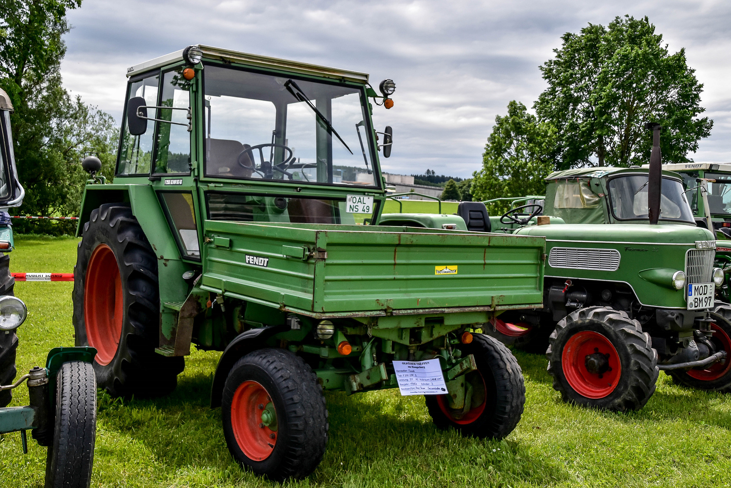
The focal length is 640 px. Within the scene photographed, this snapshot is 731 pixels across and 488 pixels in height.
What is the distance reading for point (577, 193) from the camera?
289 inches

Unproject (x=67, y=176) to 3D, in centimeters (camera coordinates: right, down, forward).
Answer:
(-1149, -260, 2473)

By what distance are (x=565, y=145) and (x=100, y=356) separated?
23.4 meters

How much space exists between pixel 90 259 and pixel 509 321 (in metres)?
4.31

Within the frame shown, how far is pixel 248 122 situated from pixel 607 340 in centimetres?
343

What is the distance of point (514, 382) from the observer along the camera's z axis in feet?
13.4

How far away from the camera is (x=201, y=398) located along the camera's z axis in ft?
16.6

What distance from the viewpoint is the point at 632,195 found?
6.86 meters

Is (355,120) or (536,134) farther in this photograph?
(536,134)

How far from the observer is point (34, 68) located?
2056cm

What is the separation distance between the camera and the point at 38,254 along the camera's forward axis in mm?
16578

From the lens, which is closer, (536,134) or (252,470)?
(252,470)

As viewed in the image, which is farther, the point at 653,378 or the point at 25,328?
the point at 25,328

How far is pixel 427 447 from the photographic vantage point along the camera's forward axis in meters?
4.11

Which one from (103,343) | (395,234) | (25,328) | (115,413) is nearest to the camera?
(395,234)

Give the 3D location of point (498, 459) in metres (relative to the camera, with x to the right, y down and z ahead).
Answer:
(0.81, 1.30, 3.88)

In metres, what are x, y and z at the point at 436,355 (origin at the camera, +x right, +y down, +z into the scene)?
(0.44, 0.70, 4.00)

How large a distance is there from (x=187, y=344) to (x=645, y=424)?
3.48 m

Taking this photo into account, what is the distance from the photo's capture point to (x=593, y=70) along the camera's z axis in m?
26.1

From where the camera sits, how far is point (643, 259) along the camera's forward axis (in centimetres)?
579

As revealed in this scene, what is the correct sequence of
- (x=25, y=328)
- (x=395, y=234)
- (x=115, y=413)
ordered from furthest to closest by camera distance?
(x=25, y=328), (x=115, y=413), (x=395, y=234)

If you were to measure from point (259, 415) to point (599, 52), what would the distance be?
84.0 feet

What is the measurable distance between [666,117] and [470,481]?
22580mm
